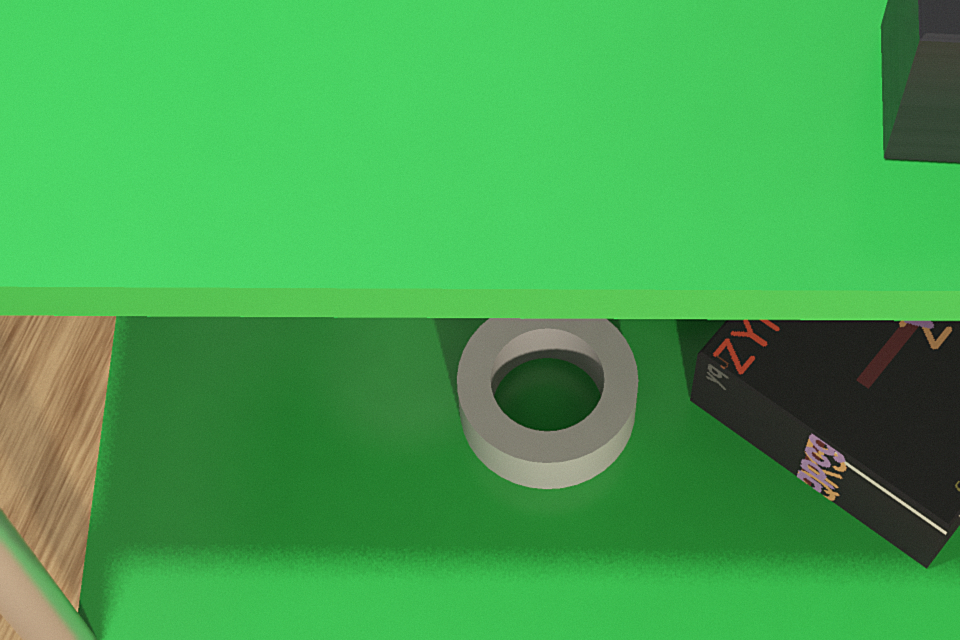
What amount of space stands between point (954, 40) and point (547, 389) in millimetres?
261

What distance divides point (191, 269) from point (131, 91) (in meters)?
0.039

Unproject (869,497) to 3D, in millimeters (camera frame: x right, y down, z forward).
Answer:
(105, 48, 489)

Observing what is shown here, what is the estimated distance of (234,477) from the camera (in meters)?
0.518

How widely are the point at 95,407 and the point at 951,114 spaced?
1.777ft

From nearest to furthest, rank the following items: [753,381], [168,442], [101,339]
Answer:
[753,381]
[168,442]
[101,339]

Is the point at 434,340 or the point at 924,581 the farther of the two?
the point at 434,340

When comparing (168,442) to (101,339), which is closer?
(168,442)

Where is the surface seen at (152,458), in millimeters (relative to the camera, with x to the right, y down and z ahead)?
(-94, 40, 522)

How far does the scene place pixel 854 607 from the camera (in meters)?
0.495

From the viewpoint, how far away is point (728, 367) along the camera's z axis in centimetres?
49.3

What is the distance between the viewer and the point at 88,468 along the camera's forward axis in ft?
2.506

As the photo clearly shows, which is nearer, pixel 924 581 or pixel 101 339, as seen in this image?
pixel 924 581

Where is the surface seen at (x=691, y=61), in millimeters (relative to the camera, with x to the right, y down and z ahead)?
(38, -46, 323)

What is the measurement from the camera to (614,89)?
32.0cm

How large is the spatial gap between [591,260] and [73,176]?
9.2 centimetres

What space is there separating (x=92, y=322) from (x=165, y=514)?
29.8cm

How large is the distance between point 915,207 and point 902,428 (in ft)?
0.613

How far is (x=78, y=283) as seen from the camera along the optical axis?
30.6 centimetres

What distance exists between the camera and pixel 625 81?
32.1 centimetres

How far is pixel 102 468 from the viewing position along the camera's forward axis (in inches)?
20.52

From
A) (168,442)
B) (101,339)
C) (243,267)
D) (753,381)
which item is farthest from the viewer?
(101,339)

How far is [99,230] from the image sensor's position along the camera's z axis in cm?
31.1
